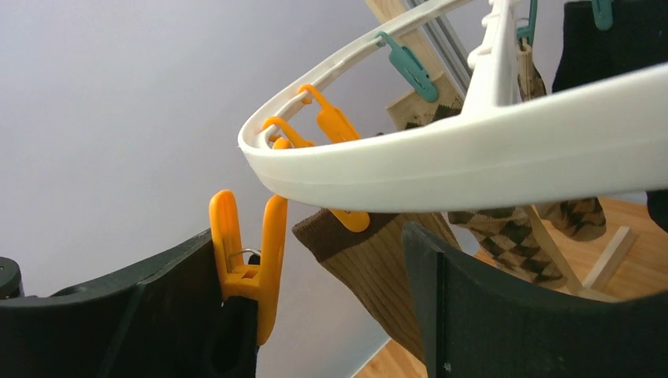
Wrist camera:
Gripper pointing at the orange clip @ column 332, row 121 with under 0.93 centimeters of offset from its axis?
no

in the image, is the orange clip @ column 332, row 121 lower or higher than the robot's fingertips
higher

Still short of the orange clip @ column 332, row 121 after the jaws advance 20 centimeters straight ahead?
no

